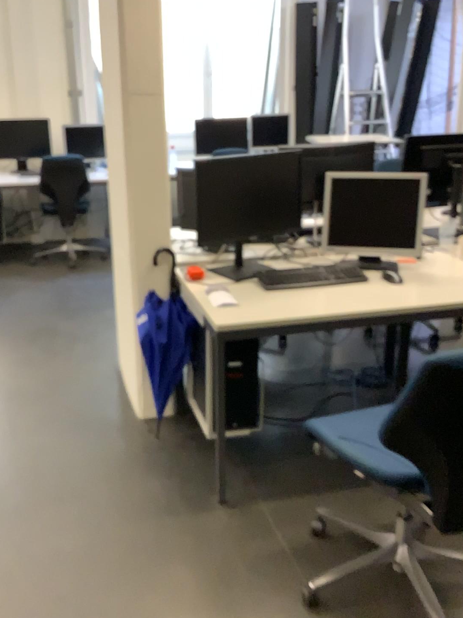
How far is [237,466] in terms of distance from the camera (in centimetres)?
288

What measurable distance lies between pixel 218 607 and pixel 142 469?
2.80ft

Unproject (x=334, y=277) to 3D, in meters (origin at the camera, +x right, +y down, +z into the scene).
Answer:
(0.43, -0.13, 2.91)

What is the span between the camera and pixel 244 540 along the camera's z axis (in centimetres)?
242

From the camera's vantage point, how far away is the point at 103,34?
9.19 feet

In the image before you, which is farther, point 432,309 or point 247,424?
point 247,424

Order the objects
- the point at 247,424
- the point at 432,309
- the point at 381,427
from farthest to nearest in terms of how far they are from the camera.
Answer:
the point at 247,424 → the point at 432,309 → the point at 381,427

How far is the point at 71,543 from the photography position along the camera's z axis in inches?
93.9

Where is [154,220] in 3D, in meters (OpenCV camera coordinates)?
(-0.34, -0.39, 3.02)

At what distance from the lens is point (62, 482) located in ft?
9.03

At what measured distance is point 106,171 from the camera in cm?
299

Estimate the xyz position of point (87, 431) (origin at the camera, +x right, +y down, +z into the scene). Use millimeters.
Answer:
(-668, 567, 3166)

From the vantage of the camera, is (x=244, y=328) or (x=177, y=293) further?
(x=177, y=293)

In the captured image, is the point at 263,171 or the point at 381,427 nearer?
the point at 381,427

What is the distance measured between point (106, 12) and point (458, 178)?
179cm

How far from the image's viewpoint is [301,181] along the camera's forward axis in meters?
3.29

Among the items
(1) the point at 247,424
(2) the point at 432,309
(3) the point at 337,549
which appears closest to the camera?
(3) the point at 337,549

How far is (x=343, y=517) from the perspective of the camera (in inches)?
97.8

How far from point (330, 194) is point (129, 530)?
167cm

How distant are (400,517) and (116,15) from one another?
2207 millimetres

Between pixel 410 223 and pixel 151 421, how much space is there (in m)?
1.50

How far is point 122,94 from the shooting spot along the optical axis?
2834mm

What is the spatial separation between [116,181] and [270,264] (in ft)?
2.50
